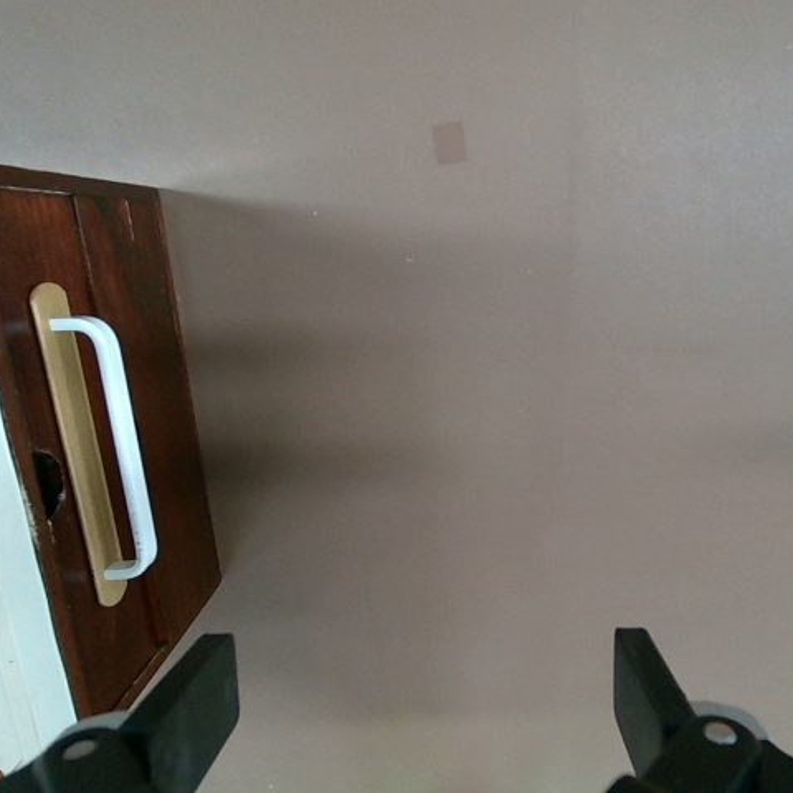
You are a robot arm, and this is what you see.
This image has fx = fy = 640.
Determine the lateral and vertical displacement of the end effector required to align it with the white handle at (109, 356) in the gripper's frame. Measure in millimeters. Shift 197 millimeters to the left and 46 millimeters up.
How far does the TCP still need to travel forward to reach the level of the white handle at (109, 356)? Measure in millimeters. The white handle at (109, 356) is 222 millimeters ahead.
